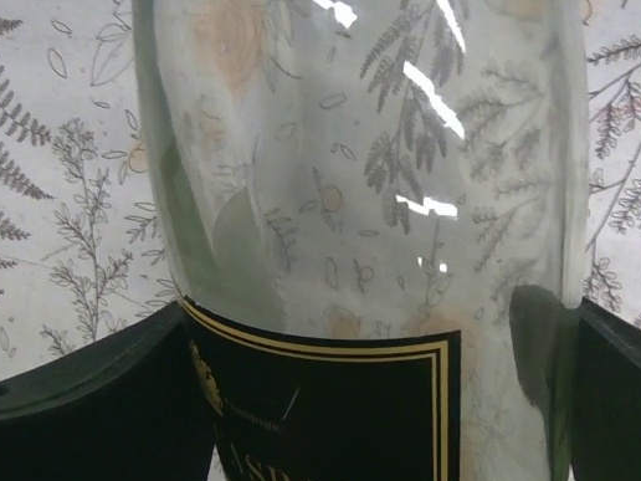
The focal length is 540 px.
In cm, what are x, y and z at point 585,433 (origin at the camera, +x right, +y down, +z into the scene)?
(5.7, 4.2, 10.9)

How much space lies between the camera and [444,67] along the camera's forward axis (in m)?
0.17

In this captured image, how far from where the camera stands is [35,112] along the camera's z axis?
22.0cm

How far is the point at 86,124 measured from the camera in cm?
21.4

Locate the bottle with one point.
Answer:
(370, 144)

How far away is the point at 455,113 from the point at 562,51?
4.0 cm

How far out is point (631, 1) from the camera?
15.6cm

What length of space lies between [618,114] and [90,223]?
194 mm

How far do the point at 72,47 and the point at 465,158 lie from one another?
15.3cm

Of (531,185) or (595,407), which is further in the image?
(531,185)

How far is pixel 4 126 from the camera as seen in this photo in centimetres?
22.4

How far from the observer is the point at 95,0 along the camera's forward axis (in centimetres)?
20.9

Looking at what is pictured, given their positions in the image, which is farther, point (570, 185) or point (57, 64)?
point (57, 64)

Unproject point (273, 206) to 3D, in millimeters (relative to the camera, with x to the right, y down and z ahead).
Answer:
(-16, -12, 193)

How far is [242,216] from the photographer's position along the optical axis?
7.73 inches

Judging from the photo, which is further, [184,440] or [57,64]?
[57,64]

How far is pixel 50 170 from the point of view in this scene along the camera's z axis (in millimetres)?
220

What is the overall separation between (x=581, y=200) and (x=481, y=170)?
0.04 metres
